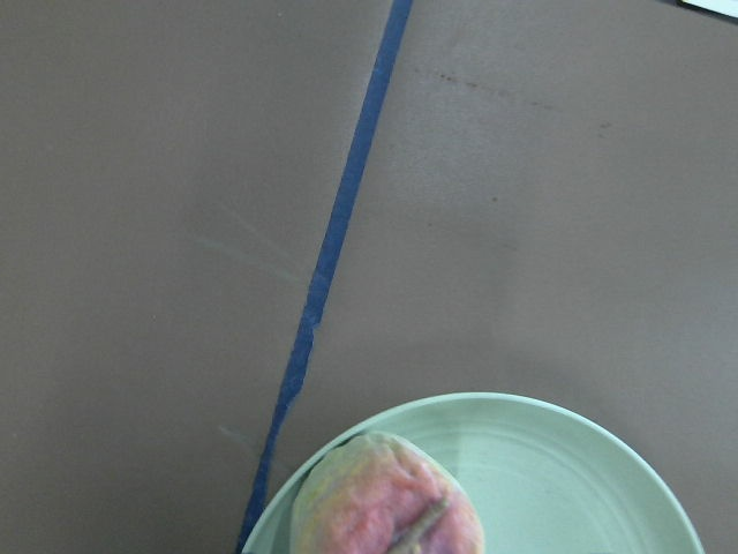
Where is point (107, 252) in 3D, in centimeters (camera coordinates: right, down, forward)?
(-13.2, -1.2, 26.7)

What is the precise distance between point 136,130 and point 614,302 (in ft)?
0.874

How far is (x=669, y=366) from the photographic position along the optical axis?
0.936 ft

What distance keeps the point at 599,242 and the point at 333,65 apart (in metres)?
0.172

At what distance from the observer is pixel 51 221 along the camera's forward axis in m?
0.266

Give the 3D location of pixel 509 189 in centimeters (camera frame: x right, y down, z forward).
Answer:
(7.5, -4.6, 28.7)

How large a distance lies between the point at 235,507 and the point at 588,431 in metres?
0.173

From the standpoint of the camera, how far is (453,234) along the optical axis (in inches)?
11.12

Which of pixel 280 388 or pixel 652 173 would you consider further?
pixel 652 173

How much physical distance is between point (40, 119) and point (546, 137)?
0.264 meters

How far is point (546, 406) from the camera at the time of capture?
0.247m

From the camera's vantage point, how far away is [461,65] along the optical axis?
0.292 m

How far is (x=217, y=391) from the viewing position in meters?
0.265

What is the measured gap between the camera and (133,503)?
257 mm

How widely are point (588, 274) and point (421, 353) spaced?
0.100 m

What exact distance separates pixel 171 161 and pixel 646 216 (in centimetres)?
25.6

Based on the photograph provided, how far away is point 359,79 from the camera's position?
28.6 centimetres

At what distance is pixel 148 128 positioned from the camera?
27.4 centimetres

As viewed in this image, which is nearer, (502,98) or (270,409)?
(270,409)

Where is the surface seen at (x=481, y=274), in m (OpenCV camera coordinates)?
(0.059, -0.001, 0.281)
